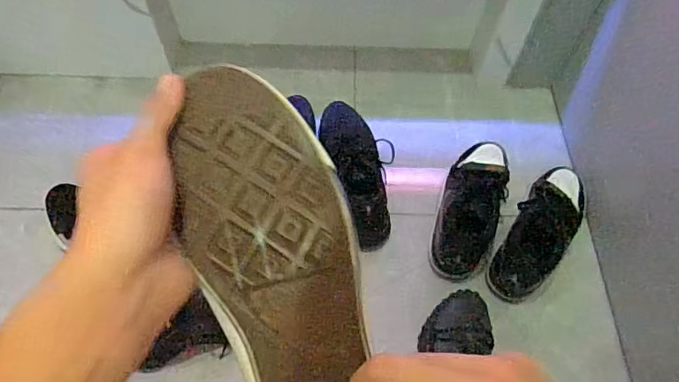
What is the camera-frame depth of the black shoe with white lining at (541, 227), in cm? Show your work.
Opposite edges: (573, 170), (501, 299)
Real size parallel to the image plane ≈ 26.3 cm
Apparent size = √((573 − 501)² + (299 − 170)²) = 148 px
Focal length ≈ 490 px
Depth = focal length × real size / apparent size = 490 × 26.3 / 148 = 87.1 cm
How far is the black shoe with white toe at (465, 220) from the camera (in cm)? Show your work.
Opposite edges: (491, 141), (447, 279)
Real size parallel to the image plane ≈ 26.4 cm
Apparent size = √((491 − 447)² + (279 − 141)²) = 145 px
Depth = focal length × real size / apparent size = 490 × 26.4 / 145 = 89.2 cm
